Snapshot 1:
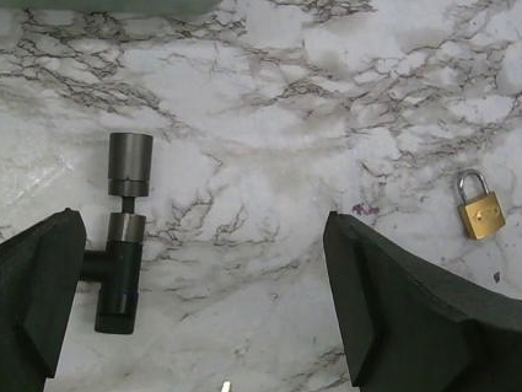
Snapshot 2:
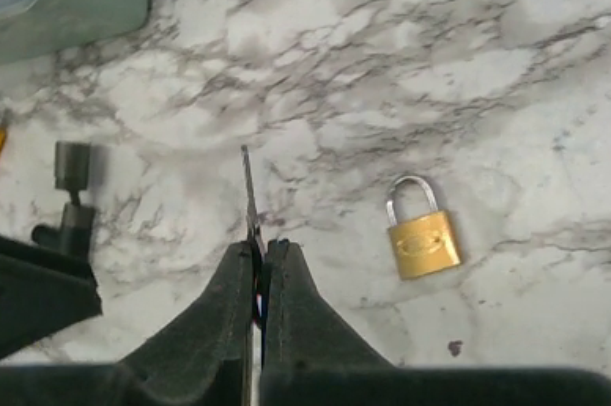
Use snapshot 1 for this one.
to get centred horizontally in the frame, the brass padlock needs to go left.
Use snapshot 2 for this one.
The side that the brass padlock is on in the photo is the right.
